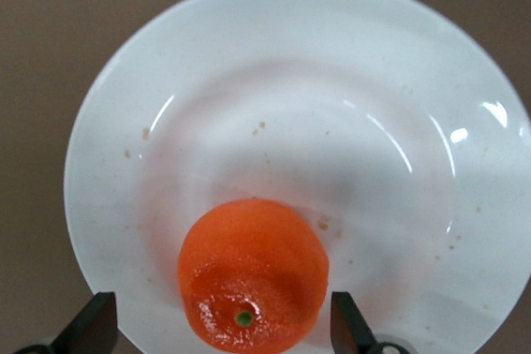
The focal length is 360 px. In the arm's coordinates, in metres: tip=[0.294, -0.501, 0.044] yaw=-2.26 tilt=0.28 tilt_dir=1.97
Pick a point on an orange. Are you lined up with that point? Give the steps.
Orange: at (254, 265)
Going straight down, the gripper lands at: (224, 299)
Gap right in the image ≈ 0.014 m
Gap up in the image ≈ 0.023 m
Image right, in the arm's axes = (cos(yaw), sin(yaw)) = (cos(-2.26), sin(-2.26)) = (-0.636, -0.772)
Image up, in the arm's axes = (-sin(yaw), cos(yaw)) = (0.772, -0.636)
Move = gap right × image right + gap up × image up = 0.014 × (-0.636, -0.772) + 0.023 × (0.772, -0.636) = (0.009, -0.025) m
Goal = tip + move = (0.294, -0.501) + (0.009, -0.025) = (0.303, -0.526) m
Length of the move = √(0.009² + (-0.025)²) = 0.027 m
Lined up (within 0.02 m)? 0.027 ≥ 0.02, so no
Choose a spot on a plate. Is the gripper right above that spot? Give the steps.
Plate: at (324, 95)
Going straight down, the gripper lands at: (224, 299)
Gap right in the image ≈ 0.044 m
Gap up in the image ≈ 0.085 m
Image right, in the arm's axes = (cos(yaw), sin(yaw)) = (cos(-2.26), sin(-2.26)) = (-0.636, -0.772)
Image up, in the arm's axes = (-sin(yaw), cos(yaw)) = (0.772, -0.636)
Move = gap right × image right + gap up × image up = 0.044 × (-0.636, -0.772) + 0.085 × (0.772, -0.636) = (0.038, -0.088) m
Goal = tip + move = (0.294, -0.501) + (0.038, -0.088) = (0.332, -0.589) m
Length of the move = √(0.038² + (-0.088)²) = 0.096 m
Lined up (within 0.02 m)? 0.096 ≥ 0.02, so no
